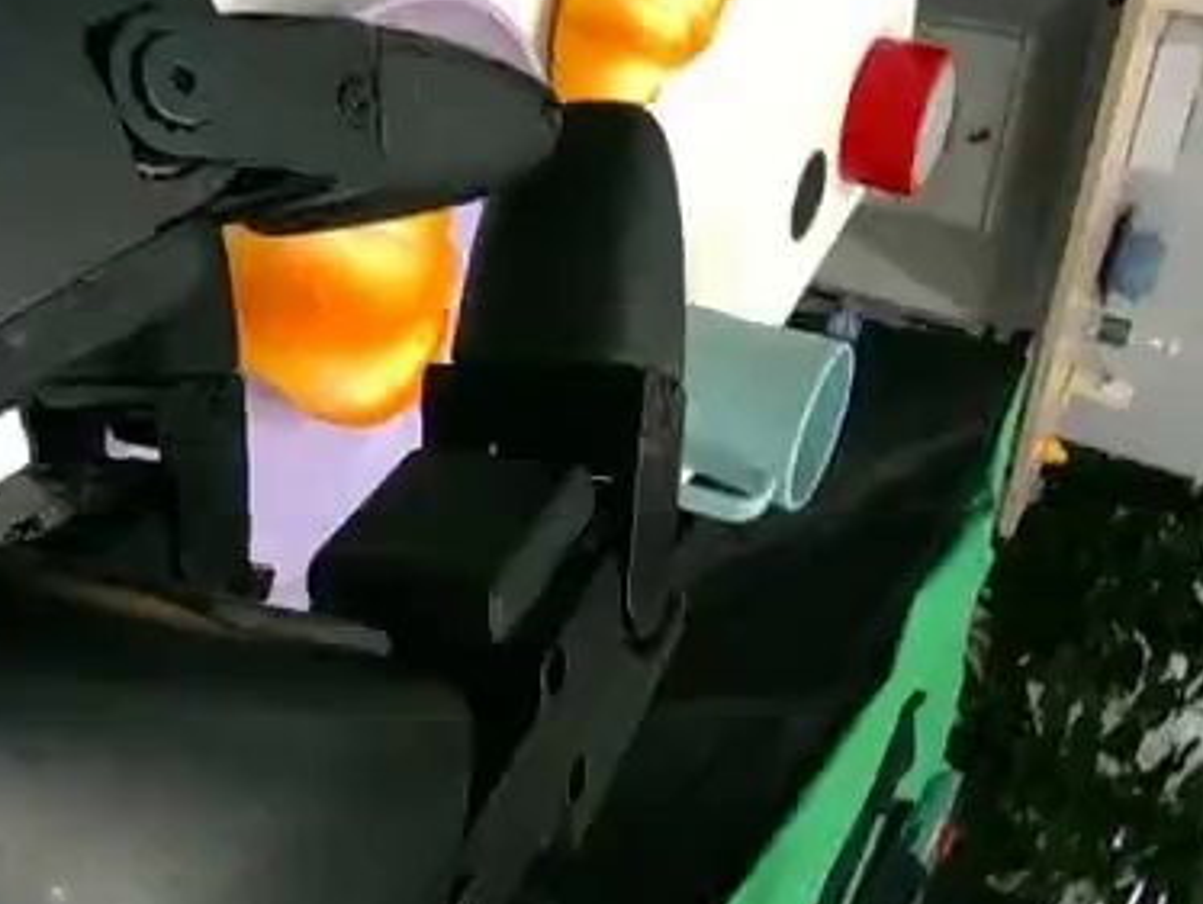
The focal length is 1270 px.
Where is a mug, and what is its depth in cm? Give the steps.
Pixel: (770, 387)
Endpoints: (735, 522), (773, 330)
Size in the image = sqrt((773 - 735)^2 + (522 - 330)^2) = 196 px
Physical size: about 8.8 cm
Depth = focal length * physical size / size in the image = 1270 * 8.8 / 196 = 57.0 cm
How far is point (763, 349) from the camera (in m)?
0.557
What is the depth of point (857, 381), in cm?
118.6
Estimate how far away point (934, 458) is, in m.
1.128
